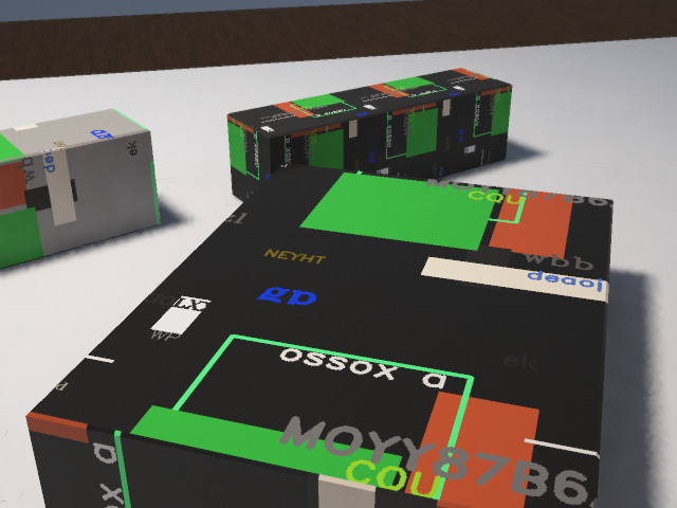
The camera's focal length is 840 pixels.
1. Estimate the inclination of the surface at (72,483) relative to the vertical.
~0°
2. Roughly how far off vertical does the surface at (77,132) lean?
~90°
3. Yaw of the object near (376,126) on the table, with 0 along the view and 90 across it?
~56°
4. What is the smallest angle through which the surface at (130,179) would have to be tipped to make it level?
~90°
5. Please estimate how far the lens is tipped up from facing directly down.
~63°
